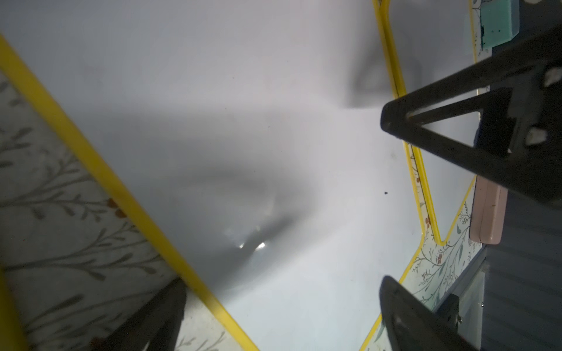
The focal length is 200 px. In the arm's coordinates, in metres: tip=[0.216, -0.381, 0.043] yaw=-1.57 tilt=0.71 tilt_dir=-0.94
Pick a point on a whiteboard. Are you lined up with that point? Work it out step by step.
Whiteboard: pixel (225, 100)
Where the gripper would land, going straight down: (253, 261)
Error right in the image ≈ -0.017 m
Error up in the image ≈ 0.085 m
Image right, in the arm's axes = (cos(yaw), sin(yaw)) = (cos(-1.57), sin(-1.57)) = (0.001, -1.000)
Image up, in the arm's axes = (-sin(yaw), cos(yaw)) = (1.000, 0.001)
Move = error right × image right + error up × image up = -0.017 × (0.001, -1.000) + 0.085 × (1.000, 0.001) = (0.085, 0.017) m
Target = tip + move = (0.216, -0.381) + (0.085, 0.017) = (0.301, -0.364) m
Length of the move = √(0.085² + 0.017²) = 0.087 m
Lined up (within 0.02 m)? 0.087 ≥ 0.02, so no
